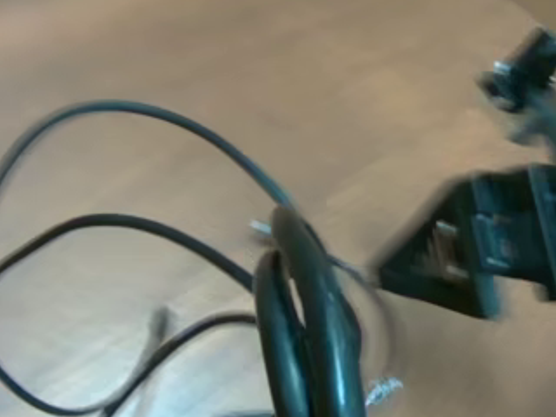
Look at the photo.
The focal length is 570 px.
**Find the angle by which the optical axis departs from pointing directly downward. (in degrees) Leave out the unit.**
38

